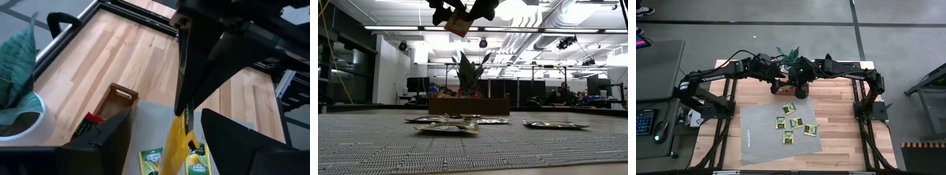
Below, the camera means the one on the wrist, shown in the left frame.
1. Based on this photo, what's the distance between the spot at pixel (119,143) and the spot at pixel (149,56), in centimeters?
46.3 centimeters
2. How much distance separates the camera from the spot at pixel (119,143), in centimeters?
7.8 centimeters
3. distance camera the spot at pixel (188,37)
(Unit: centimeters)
10.7 centimeters
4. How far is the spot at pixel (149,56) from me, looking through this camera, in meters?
0.522 meters
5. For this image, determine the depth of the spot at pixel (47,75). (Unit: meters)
0.400 meters
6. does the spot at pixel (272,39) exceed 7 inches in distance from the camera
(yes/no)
no
